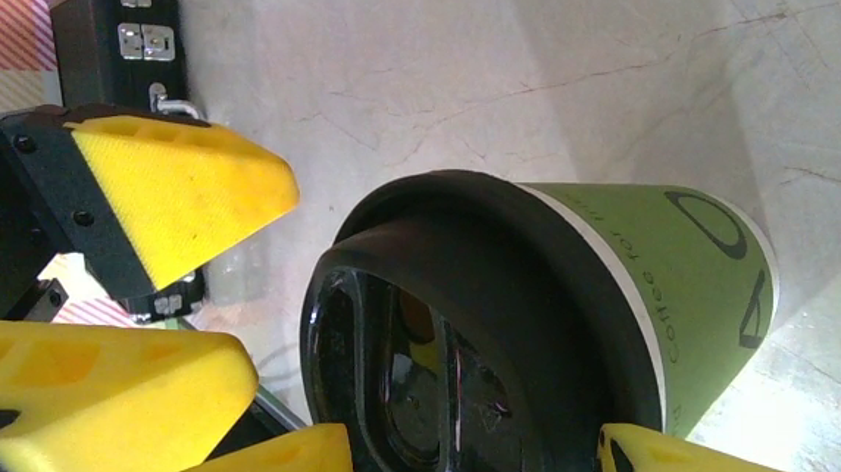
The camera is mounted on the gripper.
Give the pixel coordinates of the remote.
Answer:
No remote in view.
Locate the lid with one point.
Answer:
[441, 383]
